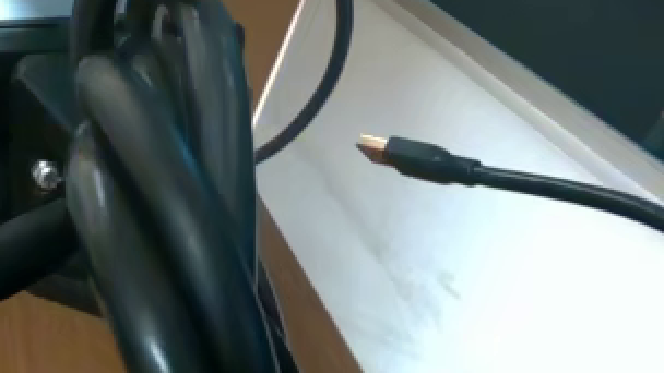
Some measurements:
[request] How far does the camera sit from pixel <392, 184> in metres? Just the number.
[reply] 0.877
[request] How far does the camera sit from pixel <549, 129> in metres? Just the number.
[reply] 0.694
[request] How far does the camera sit from pixel <361, 22> in metres? Just the number.
[reply] 0.978
[request] How far does the camera sit from pixel <51, 350> in metres? Just the number.
[reply] 0.688
[request] How far does the camera sit from pixel <470, 328> in metres? Just the number.
[reply] 0.741
[request] How far does the camera sit from pixel <289, 62> in metres? Just the number.
[reply] 1.129
[request] Estimate how far from the lens pixel <420, 103> is. In metres, please. Just the number.
[reply] 0.854
[request] How far would I have to move to get from pixel <392, 184> to pixel <470, 328> in a straight line in metres? Just the number.
[reply] 0.210
